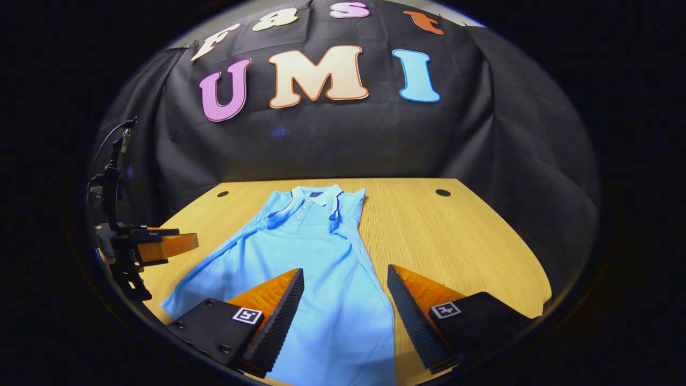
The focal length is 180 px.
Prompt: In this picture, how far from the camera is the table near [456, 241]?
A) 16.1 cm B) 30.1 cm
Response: B

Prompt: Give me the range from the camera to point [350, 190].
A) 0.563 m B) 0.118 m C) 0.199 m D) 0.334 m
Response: A

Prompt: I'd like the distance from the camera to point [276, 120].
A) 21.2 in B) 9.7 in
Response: A

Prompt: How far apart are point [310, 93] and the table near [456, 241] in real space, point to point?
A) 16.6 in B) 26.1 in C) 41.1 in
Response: B

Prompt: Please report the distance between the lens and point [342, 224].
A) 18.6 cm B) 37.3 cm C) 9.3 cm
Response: B

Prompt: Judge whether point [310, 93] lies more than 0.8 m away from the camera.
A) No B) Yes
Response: A

